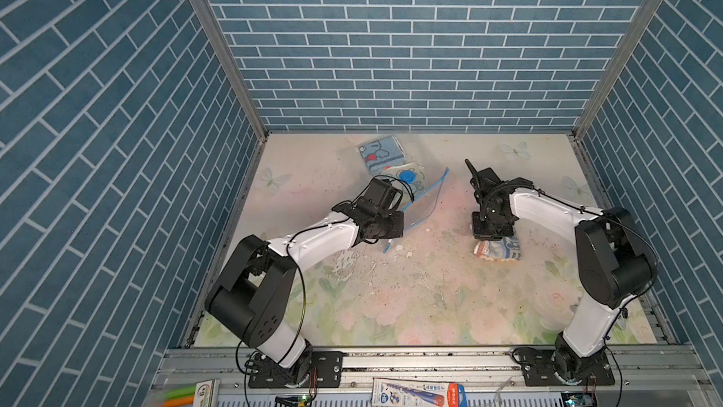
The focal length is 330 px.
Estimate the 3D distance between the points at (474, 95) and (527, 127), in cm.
27.8
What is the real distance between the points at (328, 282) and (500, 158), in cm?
69.8
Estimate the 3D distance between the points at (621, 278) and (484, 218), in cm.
36.2
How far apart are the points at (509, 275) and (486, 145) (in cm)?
47.6
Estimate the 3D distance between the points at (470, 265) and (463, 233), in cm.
9.9
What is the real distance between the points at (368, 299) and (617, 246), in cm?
58.2
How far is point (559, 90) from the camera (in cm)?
112.1
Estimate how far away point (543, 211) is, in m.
0.602
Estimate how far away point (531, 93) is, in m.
1.147
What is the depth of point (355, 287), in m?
0.876
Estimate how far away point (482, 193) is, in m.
0.797
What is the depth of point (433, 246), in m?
0.953
